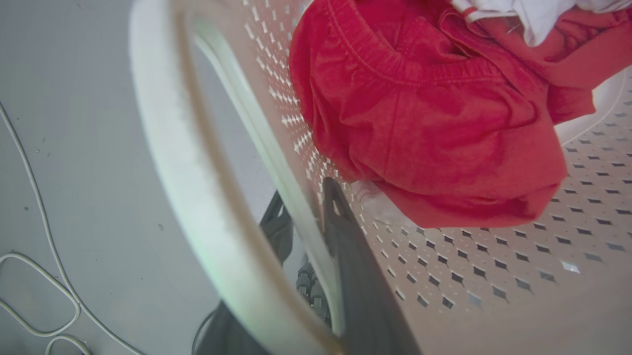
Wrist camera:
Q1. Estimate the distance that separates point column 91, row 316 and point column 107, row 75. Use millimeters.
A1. The straight-line distance between point column 91, row 316 and point column 107, row 75 is 496 millimeters.

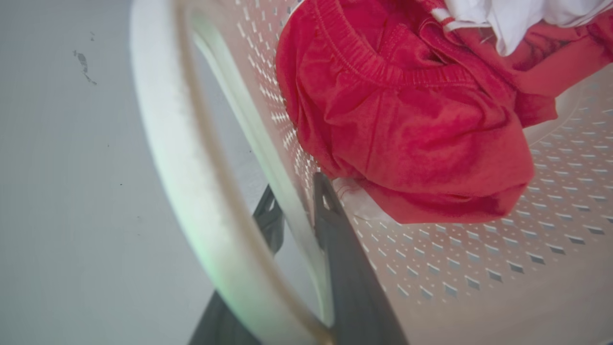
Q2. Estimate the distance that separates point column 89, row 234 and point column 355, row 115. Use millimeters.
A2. The straight-line distance between point column 89, row 234 and point column 355, row 115 is 383 millimeters.

